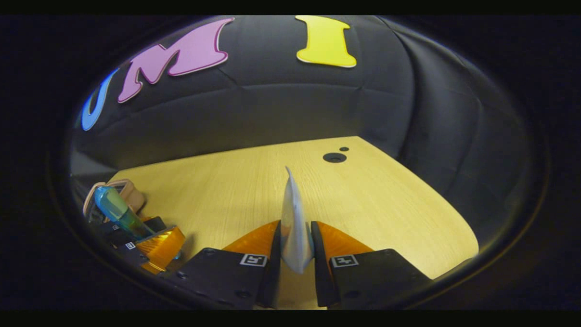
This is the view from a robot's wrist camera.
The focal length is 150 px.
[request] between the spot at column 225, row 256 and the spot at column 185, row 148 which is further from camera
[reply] the spot at column 185, row 148
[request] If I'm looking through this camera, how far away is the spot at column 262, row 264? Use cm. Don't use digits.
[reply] six centimetres
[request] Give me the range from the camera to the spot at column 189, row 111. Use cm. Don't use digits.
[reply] twenty-nine centimetres
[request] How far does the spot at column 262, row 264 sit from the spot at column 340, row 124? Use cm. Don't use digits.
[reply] forty-five centimetres
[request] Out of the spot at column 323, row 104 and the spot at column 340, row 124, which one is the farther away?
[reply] the spot at column 340, row 124
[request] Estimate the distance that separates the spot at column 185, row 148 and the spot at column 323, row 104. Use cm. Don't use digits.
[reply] forty-four centimetres
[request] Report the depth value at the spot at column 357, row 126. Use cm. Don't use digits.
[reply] forty-three centimetres
